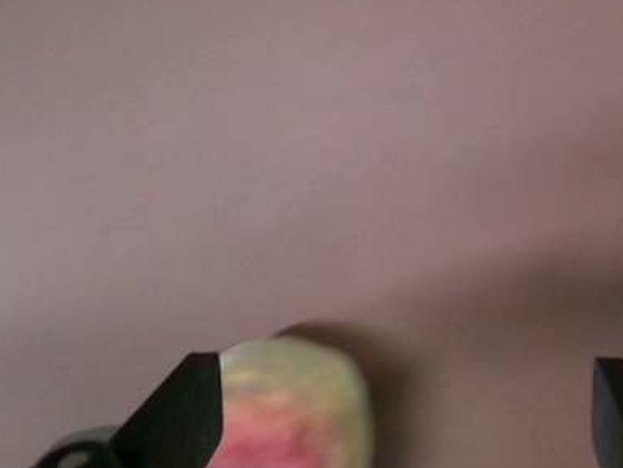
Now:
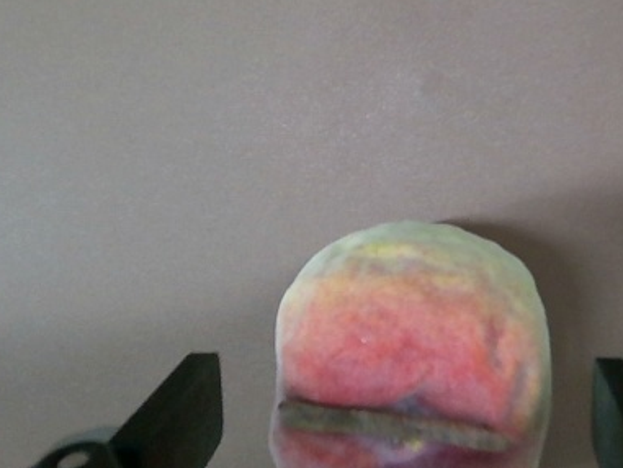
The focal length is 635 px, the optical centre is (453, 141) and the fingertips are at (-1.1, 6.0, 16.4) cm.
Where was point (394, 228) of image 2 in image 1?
[246, 351]
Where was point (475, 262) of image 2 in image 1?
[296, 377]
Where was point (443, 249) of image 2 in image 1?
[275, 369]
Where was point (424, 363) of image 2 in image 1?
[260, 454]
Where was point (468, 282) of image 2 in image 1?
[289, 394]
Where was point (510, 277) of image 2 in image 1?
[326, 381]
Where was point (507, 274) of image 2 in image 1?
[323, 379]
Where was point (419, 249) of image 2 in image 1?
[258, 372]
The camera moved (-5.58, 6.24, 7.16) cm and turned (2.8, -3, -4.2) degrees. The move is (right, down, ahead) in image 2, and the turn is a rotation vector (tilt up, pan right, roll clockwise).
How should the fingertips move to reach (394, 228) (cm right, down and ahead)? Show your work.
Same point in image 1: (246, 351)
Lens distortion: small
With the camera's turn undone = (246, 351) rotated by (-2.8, 3, 4.2) degrees = (263, 368)
Parallax in y = 368 − 228 = 140 px
Pixels from centre = 368 − 141 = 227 px
Depth = (focal length × move down − pixels from centre × move ahead) ÷ parallax = (635 × 6.24 − 227 × 7.16) ÷ 140 = (3962.4 − 1625.32) ÷ 140 = 2337.08 ÷ 140 = 16.7 cm
Right of the camera = (x − centre x) × depth ÷ focal length = (394 − 453) × 16.7 ÷ 635 = -1.6 cm
Down from the camera = (y − centre y) × depth ÷ focal length = (228 − 141) × 16.7 ÷ 635 = 2.3 cm
Offset = (right, down, depth) − fingertips = (-1.6, 2.3, 16.7) − (-1.1, 6.0, 16.4) = (-0.5, -3.7, 0.3) cm
Would the fingertips close on that exact spot? no
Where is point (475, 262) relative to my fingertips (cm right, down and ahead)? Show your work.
Same point in image 1: (296, 377)
Lens distortion: small
With the camera's turn undone = (296, 377) rotated by (-2.8, 3, 4.2) degrees = (310, 399)
Parallax in x = 310 − 475 = -165 px
Pixels from centre = 310 − 453 = -143 px
Depth = (focal length × move right − pixels from centre × move ahead) ÷ parallax = (635 × (-5.58) − (-143) × 7.16) ÷ (-165) = (-3543.3 − (-1023.88)) ÷ (-165) = -2519.42 ÷ (-165) = 15.3 cm
Right of the camera = (x − centre x) × depth ÷ focal length = (475 − 453) × 15.3 ÷ 635 = 0.5 cm
Down from the camera = (y − centre y) × depth ÷ focal length = (262 − 141) × 15.3 ÷ 635 = 2.9 cm
Offset = (right, down, depth) − fingertips = (0.5, 2.9, 15.3) − (-1.1, 6.0, 16.4) = (1.6, -3.1, -1.1) cm
Would the fingertips close on that exact spot? no
